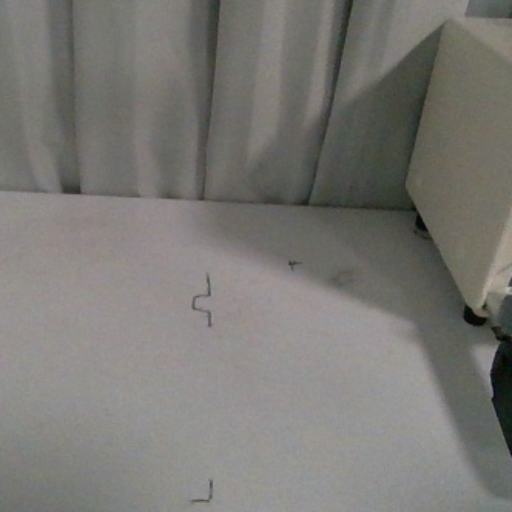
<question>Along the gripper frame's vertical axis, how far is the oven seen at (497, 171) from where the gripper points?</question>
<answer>down 12.6 centimeters</answer>
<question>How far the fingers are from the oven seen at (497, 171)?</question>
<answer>about 41.1 centimeters</answer>
